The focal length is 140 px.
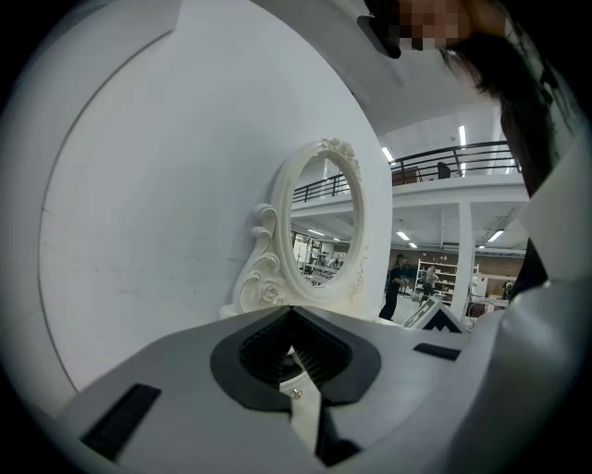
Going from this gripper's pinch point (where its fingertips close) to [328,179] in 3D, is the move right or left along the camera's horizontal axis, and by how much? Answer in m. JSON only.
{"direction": "right", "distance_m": 0.154}

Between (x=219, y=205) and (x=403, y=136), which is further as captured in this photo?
(x=403, y=136)

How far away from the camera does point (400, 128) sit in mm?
2991

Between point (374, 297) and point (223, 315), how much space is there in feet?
3.163

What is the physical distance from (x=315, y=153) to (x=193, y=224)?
0.456 m

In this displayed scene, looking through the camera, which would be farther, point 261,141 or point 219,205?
point 261,141

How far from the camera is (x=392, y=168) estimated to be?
2987 millimetres

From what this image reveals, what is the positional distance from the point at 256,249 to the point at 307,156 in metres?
0.344

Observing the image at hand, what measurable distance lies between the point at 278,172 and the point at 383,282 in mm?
1118

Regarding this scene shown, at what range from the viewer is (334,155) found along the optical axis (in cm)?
53.6

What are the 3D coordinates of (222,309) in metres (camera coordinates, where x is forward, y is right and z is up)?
(0.323, -0.190, -0.195)

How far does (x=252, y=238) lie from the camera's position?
39.8 cm

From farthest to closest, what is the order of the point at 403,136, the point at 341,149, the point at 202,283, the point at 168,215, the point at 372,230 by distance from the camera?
1. the point at 403,136
2. the point at 372,230
3. the point at 341,149
4. the point at 202,283
5. the point at 168,215

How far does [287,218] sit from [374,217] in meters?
0.713

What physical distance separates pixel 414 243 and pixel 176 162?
738.7 centimetres

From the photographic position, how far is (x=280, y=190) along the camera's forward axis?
0.384 metres

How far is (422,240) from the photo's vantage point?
4.684 m

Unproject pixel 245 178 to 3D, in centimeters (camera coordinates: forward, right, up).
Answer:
(38.1, -14.2, 17.3)

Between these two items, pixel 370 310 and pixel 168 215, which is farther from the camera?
pixel 370 310

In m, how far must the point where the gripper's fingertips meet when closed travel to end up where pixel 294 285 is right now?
0.323

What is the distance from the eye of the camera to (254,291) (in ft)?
1.140

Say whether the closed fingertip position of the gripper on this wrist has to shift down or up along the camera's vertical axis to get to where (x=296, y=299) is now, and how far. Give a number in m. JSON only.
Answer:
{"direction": "down", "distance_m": 0.153}

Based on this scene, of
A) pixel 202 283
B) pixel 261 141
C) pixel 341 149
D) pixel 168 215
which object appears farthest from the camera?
pixel 341 149

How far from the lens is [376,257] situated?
0.873 m

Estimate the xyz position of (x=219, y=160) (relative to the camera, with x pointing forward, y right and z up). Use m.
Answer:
(0.335, -0.207, 0.214)

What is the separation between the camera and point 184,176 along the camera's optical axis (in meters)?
0.287

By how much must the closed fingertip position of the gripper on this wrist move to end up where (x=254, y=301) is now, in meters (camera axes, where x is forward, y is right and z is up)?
(0.237, -0.112, -0.120)
